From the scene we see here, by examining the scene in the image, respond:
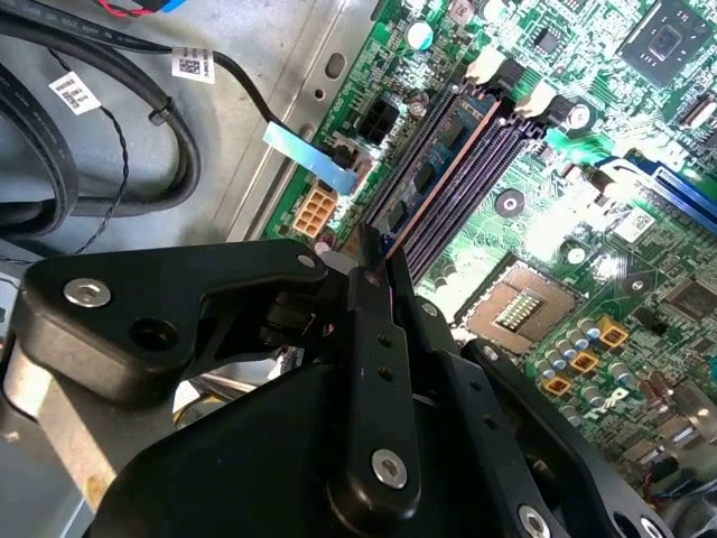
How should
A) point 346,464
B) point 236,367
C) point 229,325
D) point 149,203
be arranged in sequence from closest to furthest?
1. point 346,464
2. point 229,325
3. point 149,203
4. point 236,367

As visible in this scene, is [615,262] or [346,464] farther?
[615,262]

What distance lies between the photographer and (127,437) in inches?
2.48

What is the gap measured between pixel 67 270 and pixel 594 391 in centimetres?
23.7

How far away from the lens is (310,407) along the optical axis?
0.253 feet

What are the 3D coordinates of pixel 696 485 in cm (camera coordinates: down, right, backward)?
(9.9, 15.5, -20.1)

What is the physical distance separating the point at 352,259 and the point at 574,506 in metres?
0.083

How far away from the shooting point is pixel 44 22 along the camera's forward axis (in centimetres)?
13.2

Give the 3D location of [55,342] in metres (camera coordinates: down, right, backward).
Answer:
(0.011, -0.044, -0.064)

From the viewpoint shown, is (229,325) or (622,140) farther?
(622,140)

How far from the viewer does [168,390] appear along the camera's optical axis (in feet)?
0.227

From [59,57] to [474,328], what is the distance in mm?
195

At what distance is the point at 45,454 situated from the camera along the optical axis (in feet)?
0.238

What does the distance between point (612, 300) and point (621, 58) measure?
0.104 meters

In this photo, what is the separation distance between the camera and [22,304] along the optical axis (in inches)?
2.53

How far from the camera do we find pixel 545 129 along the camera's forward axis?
0.488ft

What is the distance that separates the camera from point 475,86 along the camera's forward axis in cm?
14.4
